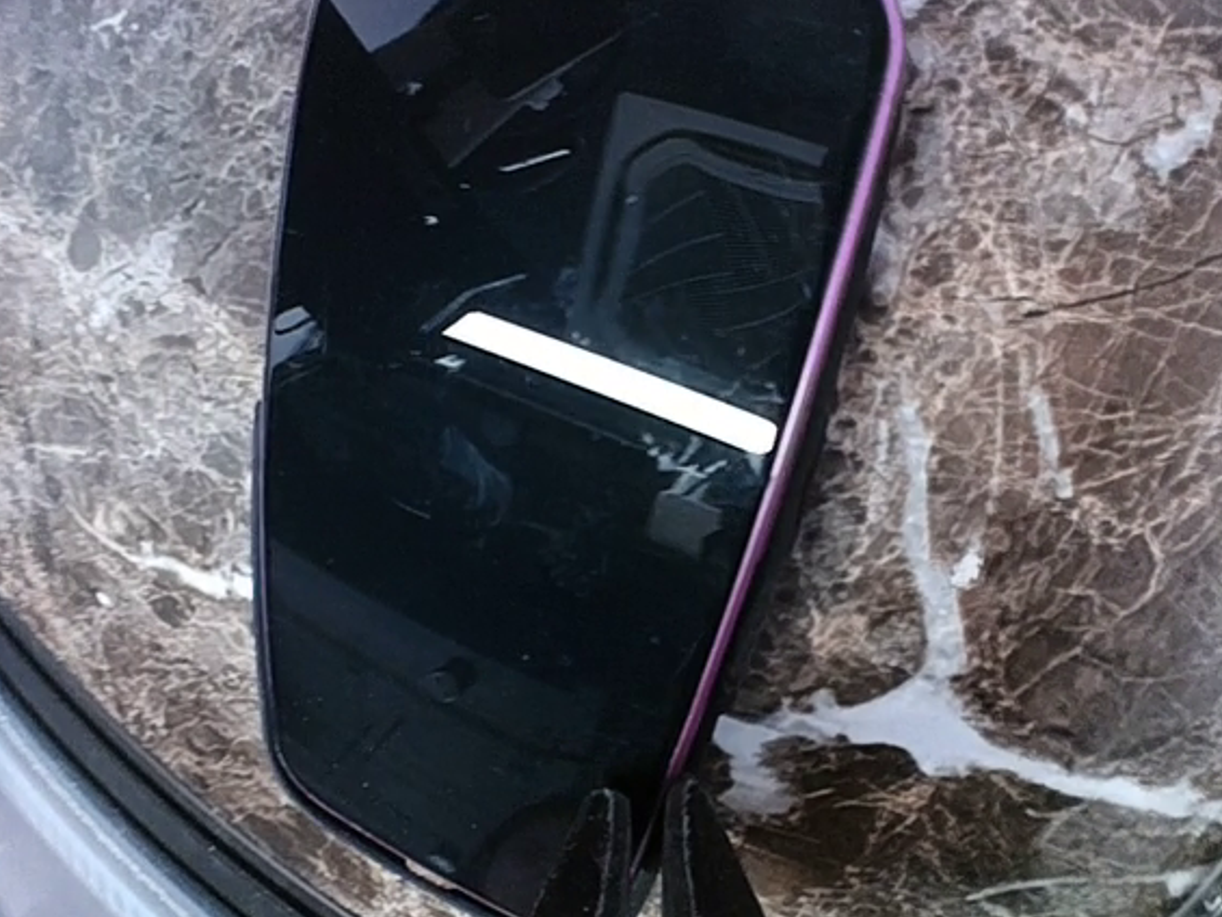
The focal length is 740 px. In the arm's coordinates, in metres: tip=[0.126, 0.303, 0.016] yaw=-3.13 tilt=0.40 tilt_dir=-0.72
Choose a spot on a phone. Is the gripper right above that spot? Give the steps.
Phone: at (585, 180)
Spot straight below the gripper: (670, 773)
Error right in the image ≈ -0.004 m
Error up in the image ≈ 0.081 m
Image right, in the arm's axes = (cos(yaw), sin(yaw)) = (cos(-3.13), sin(-3.13)) = (-1.000, -0.012)
Image up, in the arm's axes = (-sin(yaw), cos(yaw)) = (0.012, -1.000)
Move = error right · image right + error up · image up = -0.004 · (-1.000, -0.012) + 0.081 · (0.012, -1.000) = (0.005, -0.081) m
Goal = tip + move = (0.126, 0.303) + (0.005, -0.081) = (0.131, 0.222) m
Length of the move = √(0.005² + (-0.081)²) = 0.081 m
Lined up (within 0.02 m)? 0.081 ≥ 0.02, so no
